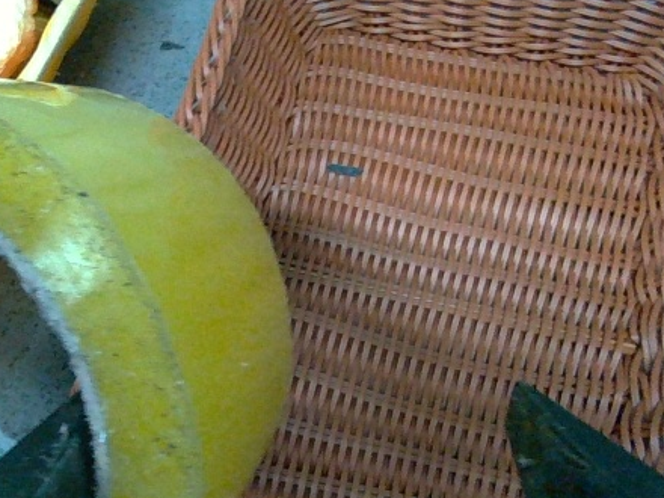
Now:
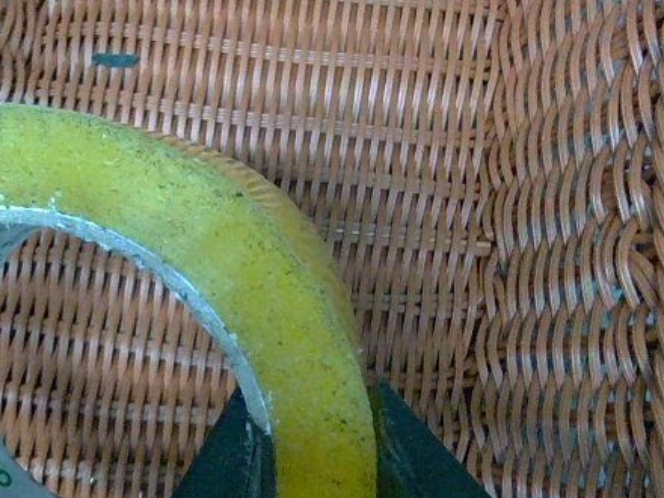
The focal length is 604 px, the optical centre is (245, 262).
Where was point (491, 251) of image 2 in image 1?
[636, 351]
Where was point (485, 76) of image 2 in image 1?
[634, 214]
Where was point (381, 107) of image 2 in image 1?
[548, 229]
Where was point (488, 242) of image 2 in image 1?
[633, 343]
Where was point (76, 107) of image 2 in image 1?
[310, 201]
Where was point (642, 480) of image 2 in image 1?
out of view
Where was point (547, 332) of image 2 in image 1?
out of view
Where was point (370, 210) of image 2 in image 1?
[537, 307]
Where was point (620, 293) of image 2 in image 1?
out of view
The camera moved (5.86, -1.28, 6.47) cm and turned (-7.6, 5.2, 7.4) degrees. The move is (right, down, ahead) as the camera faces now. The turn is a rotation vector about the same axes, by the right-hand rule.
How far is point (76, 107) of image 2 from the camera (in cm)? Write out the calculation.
Match in image 1: (310, 201)
Lens distortion: small
Corrected for the turn = (310, 201) rotated by (7.6, -5.2, -7.4) degrees = (242, 115)
Parallax in x = 242 - 76 = 166 px
Pixels from centre = 242 - 245 = -3 px
Depth = (focal length * move right - pixels from centre * move ahead) / parallax = (604 * 5.86 - (-3) * 6.47) / 166 = (3539.44 - (-19.41)) / 166 = 3558.85 / 166 = 21.4 cm
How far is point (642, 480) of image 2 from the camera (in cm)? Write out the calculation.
Match in image 1: out of view, so can't triangulate
Estimated depth ≈ 14.2 cm
